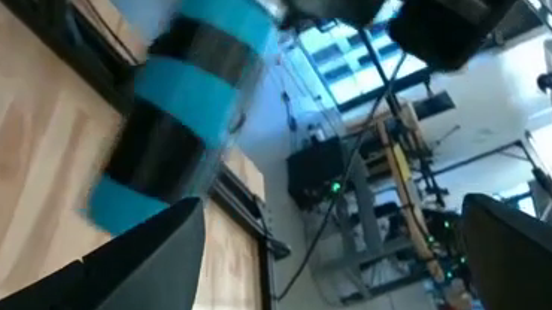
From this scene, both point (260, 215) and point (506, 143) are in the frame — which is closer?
point (260, 215)

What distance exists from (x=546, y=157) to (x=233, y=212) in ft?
13.616

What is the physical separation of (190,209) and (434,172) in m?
4.367

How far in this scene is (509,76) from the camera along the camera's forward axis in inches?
166.46

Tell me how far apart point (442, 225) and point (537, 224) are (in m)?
3.836

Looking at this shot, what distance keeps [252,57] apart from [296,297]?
117.52 inches

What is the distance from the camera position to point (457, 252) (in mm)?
3644

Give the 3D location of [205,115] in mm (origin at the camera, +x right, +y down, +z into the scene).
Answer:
(-19, -11, 132)

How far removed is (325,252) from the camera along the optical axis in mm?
3589

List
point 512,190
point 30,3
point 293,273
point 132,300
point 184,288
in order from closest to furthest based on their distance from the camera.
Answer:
point 132,300 < point 184,288 < point 30,3 < point 293,273 < point 512,190

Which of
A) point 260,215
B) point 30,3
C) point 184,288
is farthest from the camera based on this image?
point 260,215

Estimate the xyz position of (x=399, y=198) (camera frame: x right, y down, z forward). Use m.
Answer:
(0.920, 0.326, 3.600)

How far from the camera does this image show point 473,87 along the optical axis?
13.894 feet

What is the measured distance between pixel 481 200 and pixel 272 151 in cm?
352.2

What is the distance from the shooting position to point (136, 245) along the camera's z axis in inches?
3.24

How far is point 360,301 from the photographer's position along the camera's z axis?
12.519ft

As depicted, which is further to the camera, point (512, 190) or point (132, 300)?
point (512, 190)

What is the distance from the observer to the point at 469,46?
0.207 metres

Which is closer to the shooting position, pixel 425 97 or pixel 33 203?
pixel 33 203

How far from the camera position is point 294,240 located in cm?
334.6

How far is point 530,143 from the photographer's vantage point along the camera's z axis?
4.158 metres

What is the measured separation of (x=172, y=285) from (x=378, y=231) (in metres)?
3.572

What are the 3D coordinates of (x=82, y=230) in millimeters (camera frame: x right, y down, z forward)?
(-194, 75, 500)
